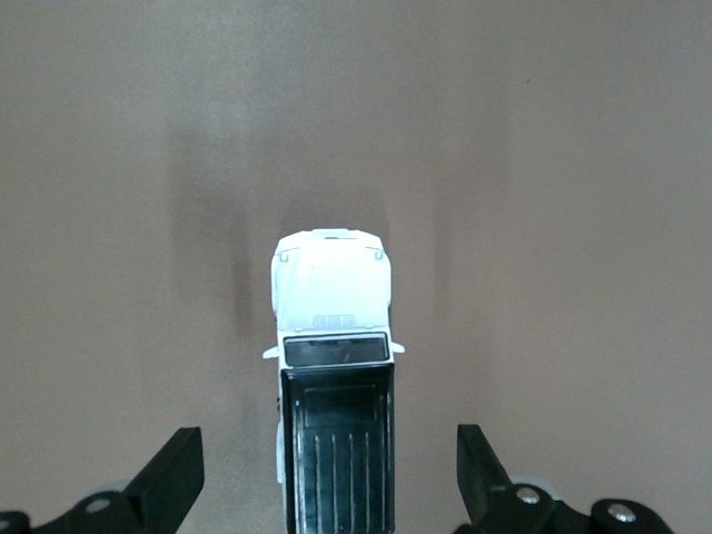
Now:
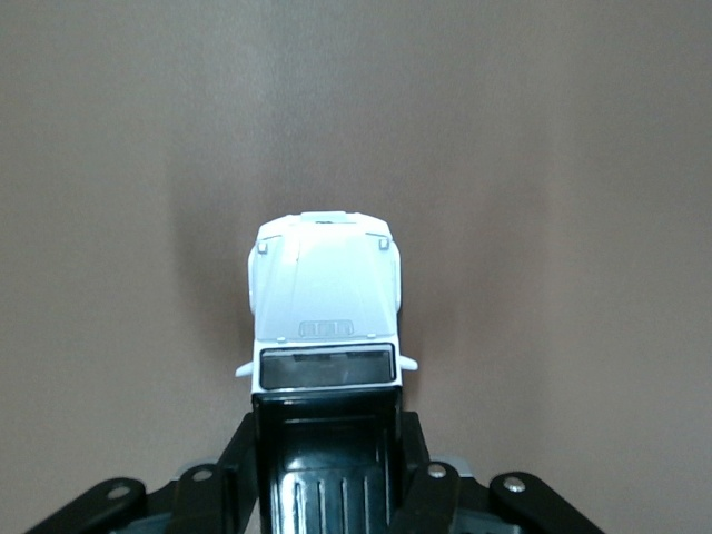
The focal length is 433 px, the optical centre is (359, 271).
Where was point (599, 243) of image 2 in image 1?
[545, 459]
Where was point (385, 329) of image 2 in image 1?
moved
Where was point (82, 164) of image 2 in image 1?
[153, 430]
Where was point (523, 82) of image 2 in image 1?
[489, 350]
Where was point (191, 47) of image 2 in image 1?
[239, 340]
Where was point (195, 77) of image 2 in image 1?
[242, 362]
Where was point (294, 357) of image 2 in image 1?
moved
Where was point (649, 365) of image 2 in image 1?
out of view
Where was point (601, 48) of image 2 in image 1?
[545, 322]
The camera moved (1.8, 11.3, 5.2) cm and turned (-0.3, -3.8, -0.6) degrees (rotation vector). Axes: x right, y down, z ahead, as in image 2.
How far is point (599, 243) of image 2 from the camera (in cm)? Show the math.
Match in image 1: (545, 459)
Lens distortion: small
With the camera's turn undone = (545, 459) rotated by (0.3, 3.8, 0.6) degrees = (578, 464)
Shift in y = 464 − 243 = 221 px
Pixels from centre = 464 − 271 = 193 px
Depth = (focal length × move down − pixels from centre × move ahead) / shift = (433 × 11.3 − 193 × 5.2) / 221 = (4892.9 − 1003.6) / 221 = 3889.3 / 221 = 17.6 cm
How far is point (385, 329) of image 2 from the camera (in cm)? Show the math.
Match in image 1: it moved, so can't triangulate
Depth by eye ≈ 14.1 cm
